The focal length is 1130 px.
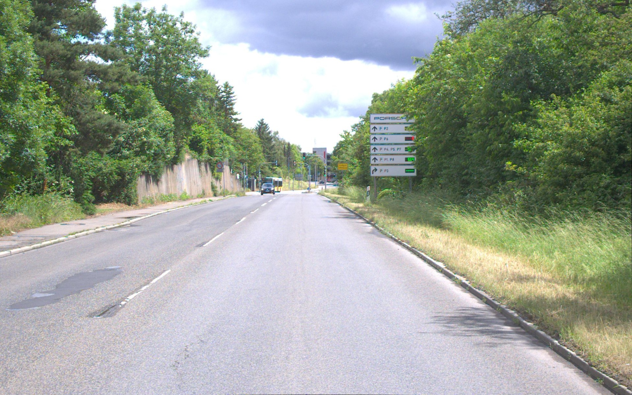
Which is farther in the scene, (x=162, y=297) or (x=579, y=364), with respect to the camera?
(x=162, y=297)

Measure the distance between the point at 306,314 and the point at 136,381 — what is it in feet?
14.4

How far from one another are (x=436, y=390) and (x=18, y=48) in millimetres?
25636

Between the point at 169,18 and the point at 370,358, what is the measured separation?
66.8 m

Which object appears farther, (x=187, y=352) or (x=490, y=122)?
(x=490, y=122)

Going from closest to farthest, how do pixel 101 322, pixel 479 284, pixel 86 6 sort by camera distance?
1. pixel 101 322
2. pixel 479 284
3. pixel 86 6

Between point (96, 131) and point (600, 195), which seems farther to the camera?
point (96, 131)

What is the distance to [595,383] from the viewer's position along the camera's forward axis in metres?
8.56

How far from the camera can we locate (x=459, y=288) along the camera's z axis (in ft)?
51.4

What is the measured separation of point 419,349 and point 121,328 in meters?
3.08

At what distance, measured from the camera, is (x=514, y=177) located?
116ft

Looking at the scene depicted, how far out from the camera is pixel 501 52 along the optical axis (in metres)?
36.4

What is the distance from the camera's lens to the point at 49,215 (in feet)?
120

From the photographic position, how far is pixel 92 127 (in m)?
44.5

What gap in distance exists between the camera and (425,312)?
42.5ft

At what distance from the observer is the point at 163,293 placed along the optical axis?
14.5 metres

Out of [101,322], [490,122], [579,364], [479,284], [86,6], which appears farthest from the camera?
[86,6]

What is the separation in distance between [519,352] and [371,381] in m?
2.05

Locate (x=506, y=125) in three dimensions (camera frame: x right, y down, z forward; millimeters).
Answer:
(5930, -2075, 34768)

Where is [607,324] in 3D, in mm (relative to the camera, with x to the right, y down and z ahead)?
(2729, 1206, 10493)

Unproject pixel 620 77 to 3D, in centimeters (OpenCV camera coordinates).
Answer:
(766, -287, 2818)

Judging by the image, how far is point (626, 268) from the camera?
1594 centimetres

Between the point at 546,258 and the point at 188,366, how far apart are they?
11254 millimetres
